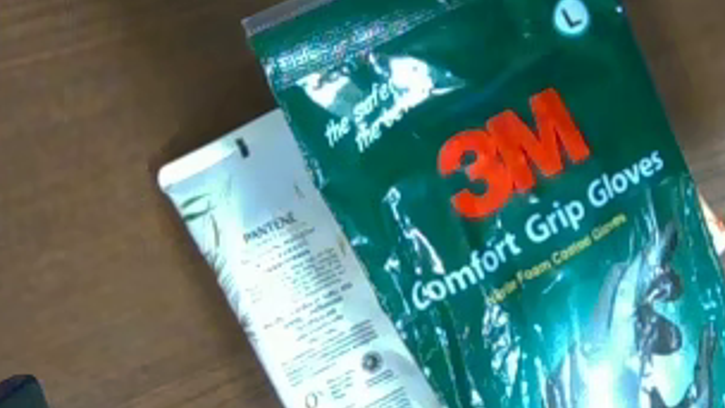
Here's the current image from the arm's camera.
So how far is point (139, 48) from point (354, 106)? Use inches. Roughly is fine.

I'd say 5 inches.

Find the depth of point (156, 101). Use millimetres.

Roughly 323 millimetres from the viewpoint.

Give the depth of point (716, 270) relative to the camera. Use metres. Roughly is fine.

0.31 metres.

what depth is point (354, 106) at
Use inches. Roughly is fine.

Depth: 10 inches.

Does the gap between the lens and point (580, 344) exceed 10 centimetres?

yep

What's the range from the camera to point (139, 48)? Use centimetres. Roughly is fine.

Looks like 32 centimetres.

